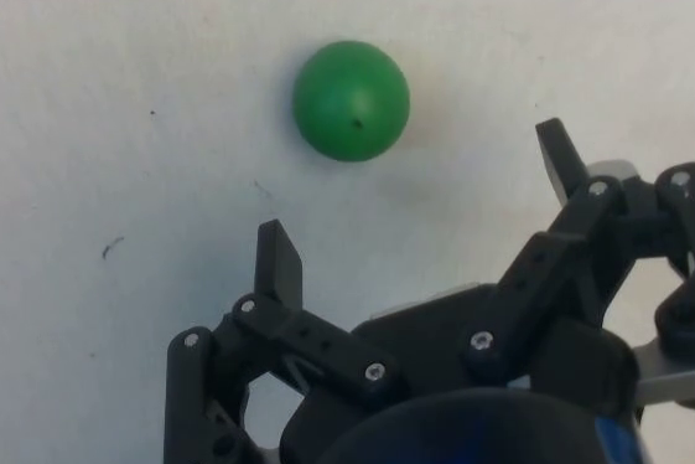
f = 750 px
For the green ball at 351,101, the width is 4.3 centimetres.
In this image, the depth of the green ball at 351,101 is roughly 26.8 centimetres.
